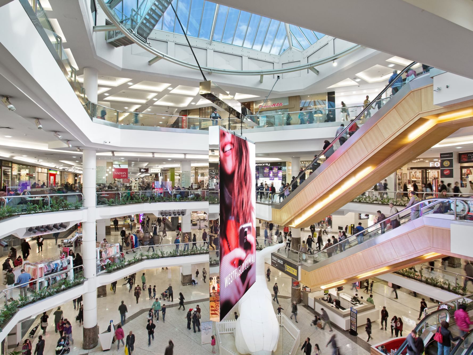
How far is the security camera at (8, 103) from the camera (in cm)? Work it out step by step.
Edge pixels: (3, 96), (13, 111)
True size: about 29.0 cm
Size in the image = sqrt((13 - 3)^2 + (111 - 96)^2) = 18 px
Focal length: about 280 px
Depth = focal length * true size / size in the image = 280 * 29.0 / 18 = 451.1 cm
